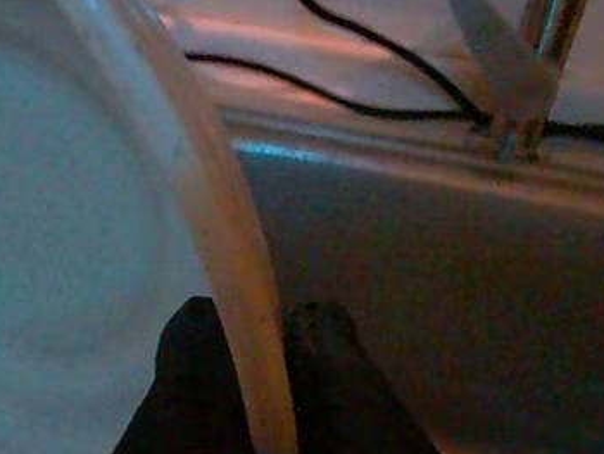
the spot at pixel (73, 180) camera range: 0.119m
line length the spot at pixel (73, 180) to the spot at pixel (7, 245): 0.029m
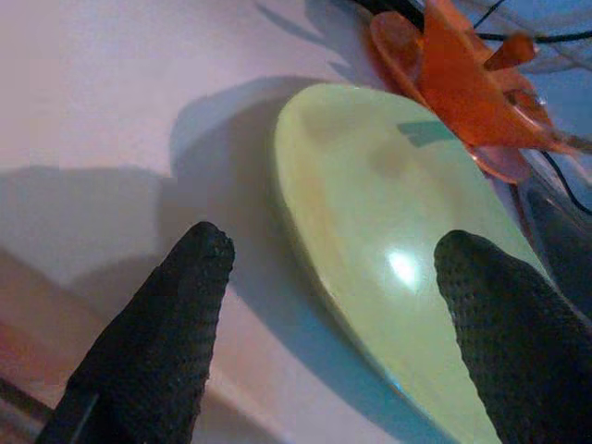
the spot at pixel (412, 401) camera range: 0.123m
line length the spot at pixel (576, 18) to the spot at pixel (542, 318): 0.536m
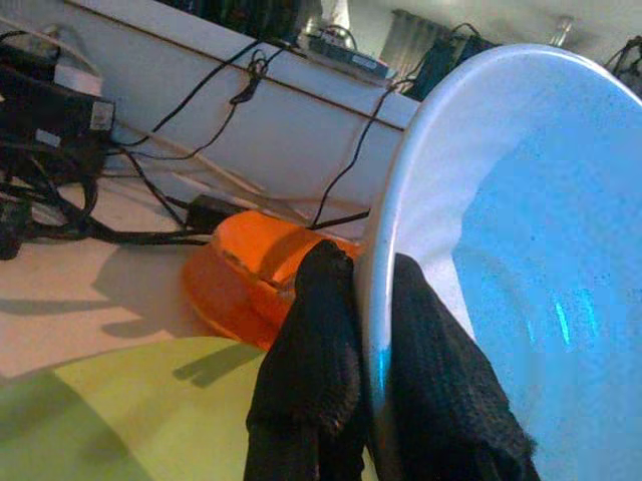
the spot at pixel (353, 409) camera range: 0.057m
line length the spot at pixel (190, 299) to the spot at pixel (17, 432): 0.152m
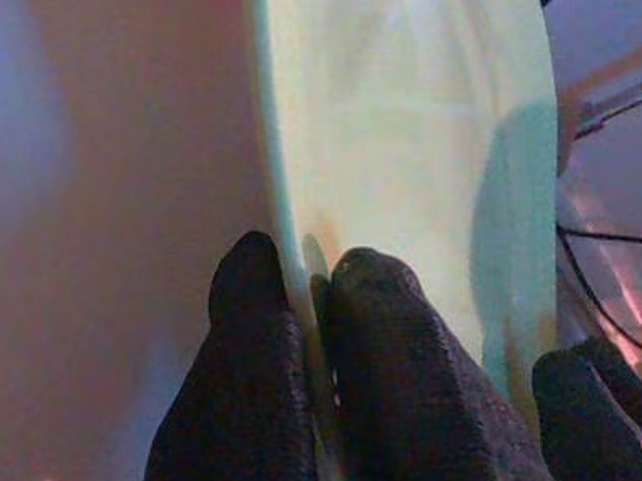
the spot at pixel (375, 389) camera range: 0.070m
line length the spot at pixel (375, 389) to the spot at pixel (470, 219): 0.131m
